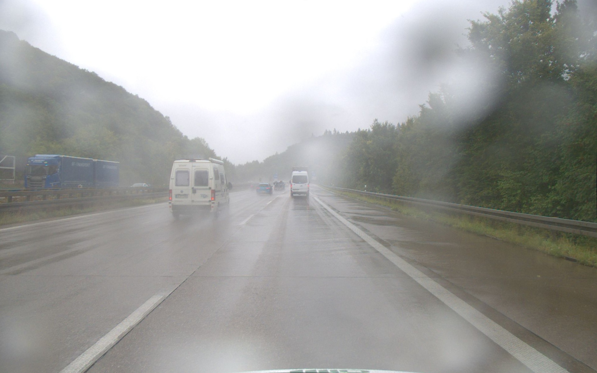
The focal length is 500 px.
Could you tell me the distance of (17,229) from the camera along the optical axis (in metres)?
17.1

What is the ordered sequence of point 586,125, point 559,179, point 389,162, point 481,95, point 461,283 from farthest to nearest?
point 389,162 → point 481,95 → point 559,179 → point 586,125 → point 461,283

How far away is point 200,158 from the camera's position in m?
20.1

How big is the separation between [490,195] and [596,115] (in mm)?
11101

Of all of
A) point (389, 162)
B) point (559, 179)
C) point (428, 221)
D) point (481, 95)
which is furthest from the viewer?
point (389, 162)

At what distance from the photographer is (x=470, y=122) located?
1156 inches

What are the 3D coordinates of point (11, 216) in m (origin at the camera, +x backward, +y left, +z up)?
(-18.93, 10.99, -1.19)

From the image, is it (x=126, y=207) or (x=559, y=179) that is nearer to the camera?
(x=559, y=179)

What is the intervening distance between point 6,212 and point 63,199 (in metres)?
6.34

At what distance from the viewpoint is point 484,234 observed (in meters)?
15.2

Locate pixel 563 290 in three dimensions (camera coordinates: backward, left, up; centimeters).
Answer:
(-750, -388, -152)

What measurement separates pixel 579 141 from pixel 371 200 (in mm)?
22379

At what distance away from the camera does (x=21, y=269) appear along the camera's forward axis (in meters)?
9.13

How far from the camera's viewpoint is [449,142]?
105 ft

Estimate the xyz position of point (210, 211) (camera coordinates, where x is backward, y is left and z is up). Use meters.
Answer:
(-19.84, 3.69, -1.06)

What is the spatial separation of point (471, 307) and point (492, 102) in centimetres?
1907

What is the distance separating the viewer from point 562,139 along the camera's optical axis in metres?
19.9

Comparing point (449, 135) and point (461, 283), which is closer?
point (461, 283)

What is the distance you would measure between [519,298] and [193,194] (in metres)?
14.9

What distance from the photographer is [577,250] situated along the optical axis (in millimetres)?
11095

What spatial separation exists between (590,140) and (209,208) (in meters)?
13.7

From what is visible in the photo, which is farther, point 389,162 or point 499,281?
point 389,162

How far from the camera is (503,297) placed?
7.00 meters
